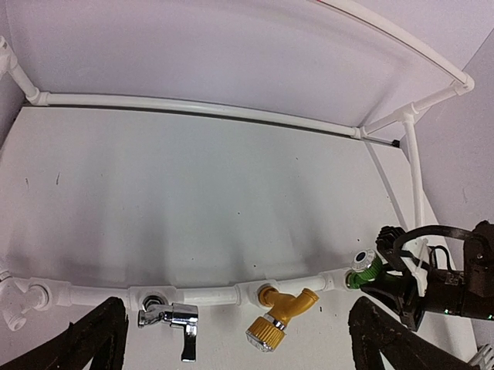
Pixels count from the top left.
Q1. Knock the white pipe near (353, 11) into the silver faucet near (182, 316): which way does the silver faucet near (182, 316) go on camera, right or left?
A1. left

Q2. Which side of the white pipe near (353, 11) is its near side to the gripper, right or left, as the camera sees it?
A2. left

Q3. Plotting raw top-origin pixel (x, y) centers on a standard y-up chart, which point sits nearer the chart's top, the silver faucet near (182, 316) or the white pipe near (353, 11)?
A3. the silver faucet

